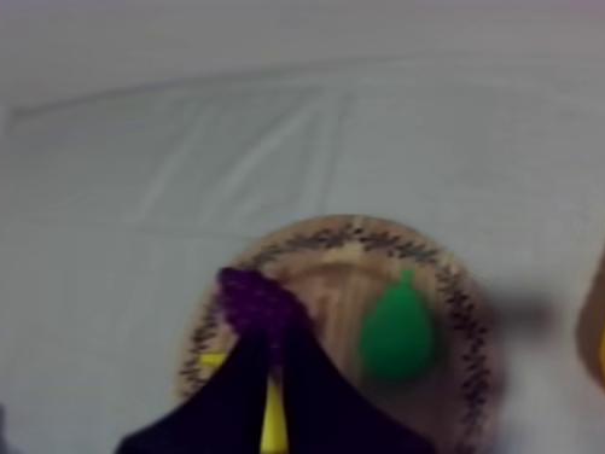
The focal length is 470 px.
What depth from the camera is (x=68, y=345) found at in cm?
52.4

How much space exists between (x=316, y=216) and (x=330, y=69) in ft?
0.629

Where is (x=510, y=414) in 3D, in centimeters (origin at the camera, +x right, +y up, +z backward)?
(17.5, -15.7, -34.4)

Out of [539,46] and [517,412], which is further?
[539,46]

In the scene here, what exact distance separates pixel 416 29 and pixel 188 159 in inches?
12.16

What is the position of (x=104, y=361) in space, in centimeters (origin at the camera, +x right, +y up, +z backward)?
(-23.0, -15.7, -49.6)

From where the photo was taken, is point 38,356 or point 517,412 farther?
point 38,356

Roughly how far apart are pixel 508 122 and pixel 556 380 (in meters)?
0.257

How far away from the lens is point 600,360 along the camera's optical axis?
1.085 ft

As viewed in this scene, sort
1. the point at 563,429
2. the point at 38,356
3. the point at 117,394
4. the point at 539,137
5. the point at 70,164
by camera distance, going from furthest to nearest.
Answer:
the point at 70,164, the point at 38,356, the point at 117,394, the point at 539,137, the point at 563,429

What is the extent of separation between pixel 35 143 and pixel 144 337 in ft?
1.462

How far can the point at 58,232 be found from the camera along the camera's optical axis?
23.67 inches

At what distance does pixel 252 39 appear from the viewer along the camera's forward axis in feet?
1.770

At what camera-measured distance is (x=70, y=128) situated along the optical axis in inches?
26.76

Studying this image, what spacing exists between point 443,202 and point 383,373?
176 millimetres

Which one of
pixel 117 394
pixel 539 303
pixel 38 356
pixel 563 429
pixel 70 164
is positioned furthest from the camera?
pixel 70 164

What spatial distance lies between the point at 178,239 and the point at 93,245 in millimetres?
136

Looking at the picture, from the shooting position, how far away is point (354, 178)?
1.555 feet

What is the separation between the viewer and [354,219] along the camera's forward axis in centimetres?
44.4

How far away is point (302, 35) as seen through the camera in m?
0.522

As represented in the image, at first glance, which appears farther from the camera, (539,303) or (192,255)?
(192,255)

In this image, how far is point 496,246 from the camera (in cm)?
40.1

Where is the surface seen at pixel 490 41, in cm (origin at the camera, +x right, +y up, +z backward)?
(20.9, 20.5, -46.1)
